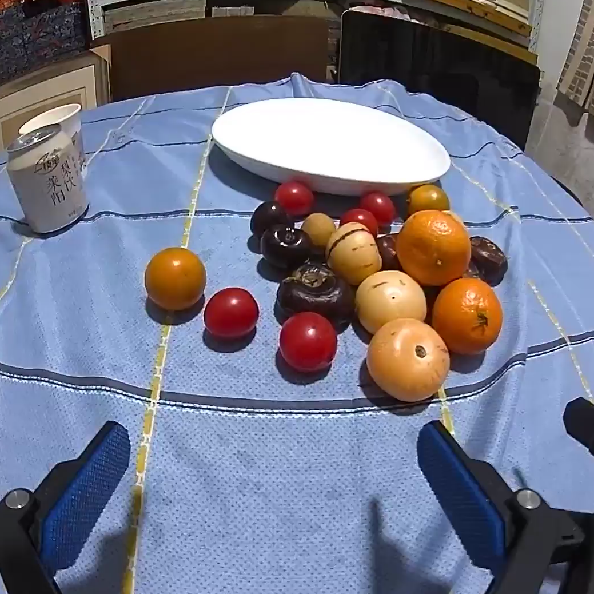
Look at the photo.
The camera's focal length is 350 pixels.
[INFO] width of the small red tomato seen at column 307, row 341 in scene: 0.029 m
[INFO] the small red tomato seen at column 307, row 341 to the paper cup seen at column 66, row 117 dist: 0.324 m
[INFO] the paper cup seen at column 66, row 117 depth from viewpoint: 0.261 m
